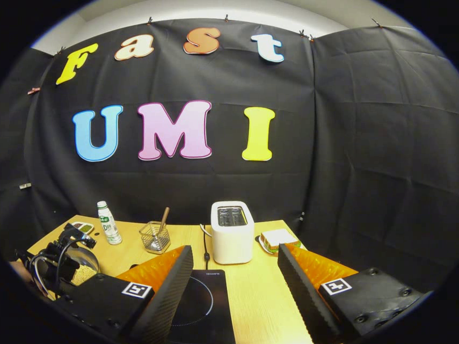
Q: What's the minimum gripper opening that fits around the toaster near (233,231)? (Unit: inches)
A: About 4.9 in, judging by the image.
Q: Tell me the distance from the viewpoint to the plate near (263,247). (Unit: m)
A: Close to 0.570 m.
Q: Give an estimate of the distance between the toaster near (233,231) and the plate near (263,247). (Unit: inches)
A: Best guess: 7.9 in.
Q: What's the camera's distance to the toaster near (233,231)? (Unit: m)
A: The toaster near (233,231) sits about 0.463 m away.
